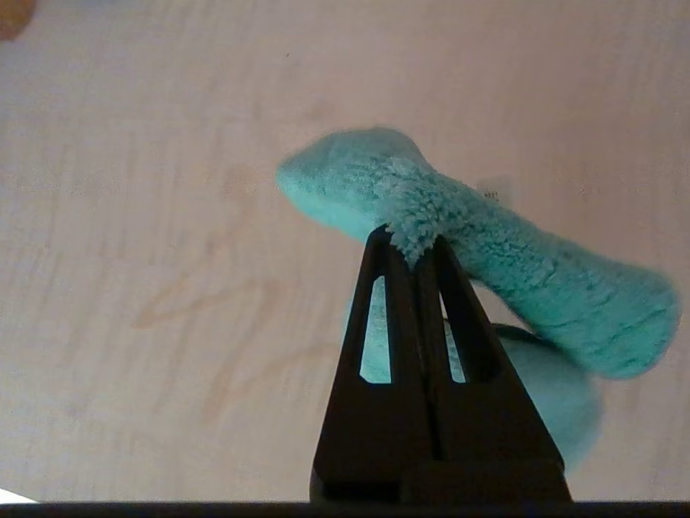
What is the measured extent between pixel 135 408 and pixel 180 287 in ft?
0.321

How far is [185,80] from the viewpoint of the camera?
15.72 inches

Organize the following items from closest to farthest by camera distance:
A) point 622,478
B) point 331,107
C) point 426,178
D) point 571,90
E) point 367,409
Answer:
point 367,409 < point 426,178 < point 622,478 < point 571,90 < point 331,107

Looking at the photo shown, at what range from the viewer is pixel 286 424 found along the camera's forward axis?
0.320 metres

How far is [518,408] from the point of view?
2.91 inches

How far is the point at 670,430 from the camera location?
24.7 cm

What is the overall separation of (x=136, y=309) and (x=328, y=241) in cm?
16.7

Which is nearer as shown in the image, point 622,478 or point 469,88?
point 622,478

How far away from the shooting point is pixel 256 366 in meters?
0.334

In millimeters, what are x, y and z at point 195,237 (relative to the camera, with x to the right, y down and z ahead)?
(-116, -16, 368)

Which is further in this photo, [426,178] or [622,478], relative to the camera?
[622,478]

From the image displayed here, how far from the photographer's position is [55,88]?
0.448 metres

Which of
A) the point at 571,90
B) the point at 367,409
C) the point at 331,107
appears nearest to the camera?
the point at 367,409

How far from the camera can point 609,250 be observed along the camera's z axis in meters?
0.273

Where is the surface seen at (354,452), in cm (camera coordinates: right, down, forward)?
(0.1, 2.9, 6.9)

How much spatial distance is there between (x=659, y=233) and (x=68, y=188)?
0.461m

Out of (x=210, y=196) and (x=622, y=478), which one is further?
(x=210, y=196)

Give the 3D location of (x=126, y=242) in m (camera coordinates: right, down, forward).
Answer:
(-0.178, -0.013, 0.389)

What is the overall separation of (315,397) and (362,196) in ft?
0.691

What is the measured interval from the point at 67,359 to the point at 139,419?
87 mm

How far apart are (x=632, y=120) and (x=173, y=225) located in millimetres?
339

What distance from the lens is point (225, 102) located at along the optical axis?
38.2 cm

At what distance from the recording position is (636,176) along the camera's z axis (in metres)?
0.276
